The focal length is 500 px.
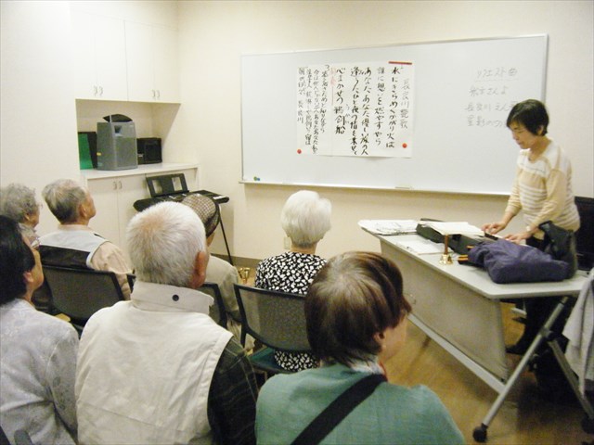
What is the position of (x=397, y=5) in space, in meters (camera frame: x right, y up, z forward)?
(0.83, 1.80, 4.15)

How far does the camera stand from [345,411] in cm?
94

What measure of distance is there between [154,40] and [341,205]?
2.43 meters

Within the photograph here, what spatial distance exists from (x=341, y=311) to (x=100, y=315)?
2.22 feet

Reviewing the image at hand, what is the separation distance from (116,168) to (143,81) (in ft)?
3.02

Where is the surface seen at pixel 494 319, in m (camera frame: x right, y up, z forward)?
(0.95, -0.47, 2.41)

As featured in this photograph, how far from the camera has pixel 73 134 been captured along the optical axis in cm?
388

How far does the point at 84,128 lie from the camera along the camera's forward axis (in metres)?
4.71

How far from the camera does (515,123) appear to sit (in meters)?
2.79

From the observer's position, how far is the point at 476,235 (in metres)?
2.69

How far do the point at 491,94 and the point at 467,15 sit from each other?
647 millimetres

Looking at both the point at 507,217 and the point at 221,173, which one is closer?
the point at 507,217

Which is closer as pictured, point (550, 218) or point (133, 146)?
point (550, 218)

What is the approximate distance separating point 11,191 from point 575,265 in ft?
8.95

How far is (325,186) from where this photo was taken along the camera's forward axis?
4.64 metres

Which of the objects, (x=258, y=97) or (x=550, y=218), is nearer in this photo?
(x=550, y=218)

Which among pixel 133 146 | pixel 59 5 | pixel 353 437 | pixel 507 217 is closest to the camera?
pixel 353 437

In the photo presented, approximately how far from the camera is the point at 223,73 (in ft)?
16.4

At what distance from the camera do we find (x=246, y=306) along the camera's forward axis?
212 centimetres

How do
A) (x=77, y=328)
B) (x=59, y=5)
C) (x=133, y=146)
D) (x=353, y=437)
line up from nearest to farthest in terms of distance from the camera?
1. (x=353, y=437)
2. (x=77, y=328)
3. (x=59, y=5)
4. (x=133, y=146)

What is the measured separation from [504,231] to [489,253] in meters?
1.84

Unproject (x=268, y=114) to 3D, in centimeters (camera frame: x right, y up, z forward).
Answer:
(-27, 103, 478)

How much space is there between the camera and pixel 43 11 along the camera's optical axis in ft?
11.7
